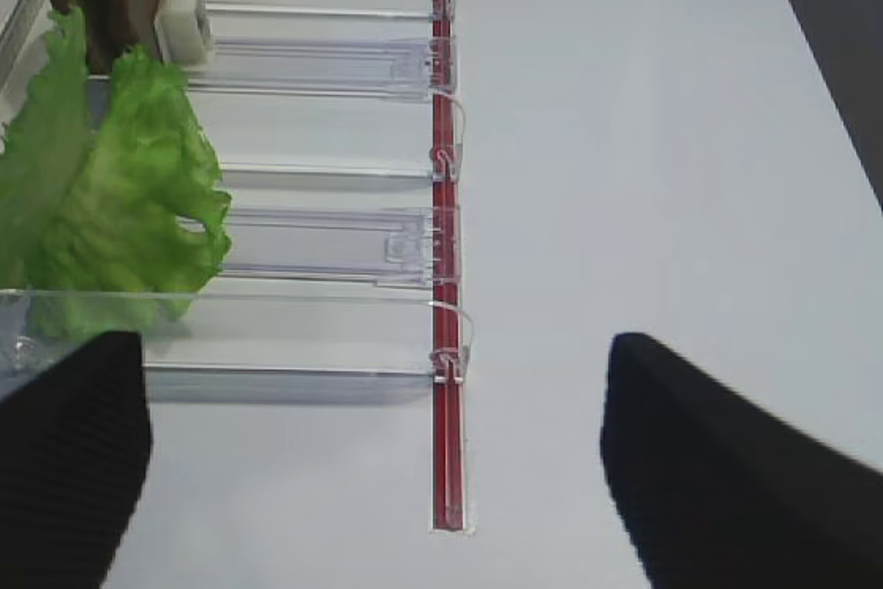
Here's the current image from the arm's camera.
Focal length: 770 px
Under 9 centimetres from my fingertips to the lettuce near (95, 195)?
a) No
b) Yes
a

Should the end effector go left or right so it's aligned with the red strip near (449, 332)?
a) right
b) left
a

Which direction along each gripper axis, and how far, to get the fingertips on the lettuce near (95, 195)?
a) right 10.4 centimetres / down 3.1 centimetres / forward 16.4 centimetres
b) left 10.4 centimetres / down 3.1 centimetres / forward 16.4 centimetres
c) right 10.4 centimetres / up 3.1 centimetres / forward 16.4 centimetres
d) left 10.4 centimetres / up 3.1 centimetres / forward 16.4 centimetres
b

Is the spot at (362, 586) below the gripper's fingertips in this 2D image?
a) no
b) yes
b

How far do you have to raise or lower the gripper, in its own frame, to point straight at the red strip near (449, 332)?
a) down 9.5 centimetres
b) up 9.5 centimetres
a

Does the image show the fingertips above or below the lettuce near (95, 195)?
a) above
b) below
b

